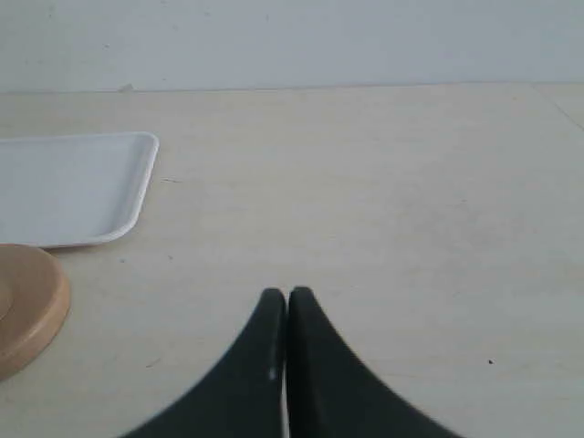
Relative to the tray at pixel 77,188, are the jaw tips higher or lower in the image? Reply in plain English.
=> In the image, the jaw tips appear lower than the tray at pixel 77,188.
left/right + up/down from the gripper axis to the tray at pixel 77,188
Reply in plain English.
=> The sideways and vertical offset from the gripper's axis to the tray at pixel 77,188 is 0.219 m left and 0.082 m down.
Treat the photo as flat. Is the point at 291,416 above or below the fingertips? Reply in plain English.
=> In the photo, the point at 291,416 is below the fingertips.
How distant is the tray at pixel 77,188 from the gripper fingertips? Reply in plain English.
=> The tray at pixel 77,188 is located 0.420 m from the end effector's fingertips.
